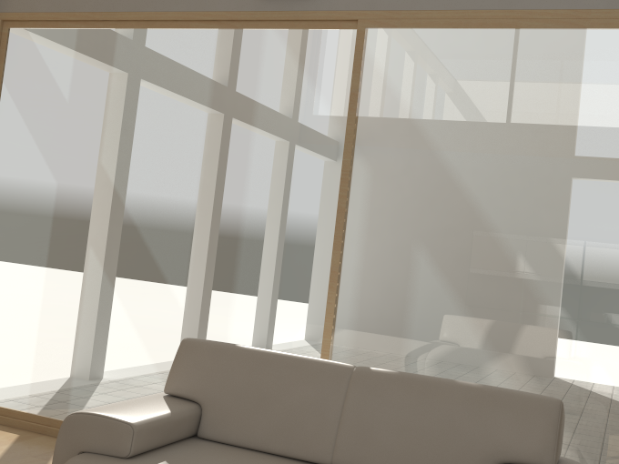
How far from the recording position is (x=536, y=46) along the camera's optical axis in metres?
4.13

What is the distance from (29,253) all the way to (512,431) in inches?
134

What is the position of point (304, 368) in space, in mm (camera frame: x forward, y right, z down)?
(3622, -22, 605)

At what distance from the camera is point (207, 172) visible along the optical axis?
4.84 meters

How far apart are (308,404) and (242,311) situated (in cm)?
126

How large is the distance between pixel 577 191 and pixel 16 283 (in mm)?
3539

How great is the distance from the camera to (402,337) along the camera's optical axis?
14.1 ft

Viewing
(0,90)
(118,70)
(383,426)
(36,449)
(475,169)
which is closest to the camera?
(383,426)

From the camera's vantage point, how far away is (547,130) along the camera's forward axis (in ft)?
13.4

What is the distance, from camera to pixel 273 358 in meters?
3.70

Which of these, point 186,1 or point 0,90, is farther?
point 0,90

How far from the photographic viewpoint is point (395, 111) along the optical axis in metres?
4.39

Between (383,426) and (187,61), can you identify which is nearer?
(383,426)

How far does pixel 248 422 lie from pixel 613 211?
2032 mm

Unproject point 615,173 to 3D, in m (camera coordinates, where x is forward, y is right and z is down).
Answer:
(3.95, 1.51, -0.29)

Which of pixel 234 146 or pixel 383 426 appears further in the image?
pixel 234 146

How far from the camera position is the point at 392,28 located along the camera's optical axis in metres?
4.43

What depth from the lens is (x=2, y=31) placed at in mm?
5504

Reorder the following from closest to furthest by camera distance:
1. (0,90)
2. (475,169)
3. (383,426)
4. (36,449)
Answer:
(383,426) → (475,169) → (36,449) → (0,90)

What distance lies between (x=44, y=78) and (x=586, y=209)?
11.6 ft

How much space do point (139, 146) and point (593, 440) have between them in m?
3.09

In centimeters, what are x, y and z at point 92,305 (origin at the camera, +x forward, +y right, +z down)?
(508, -135, 46)

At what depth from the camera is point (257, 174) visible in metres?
4.71
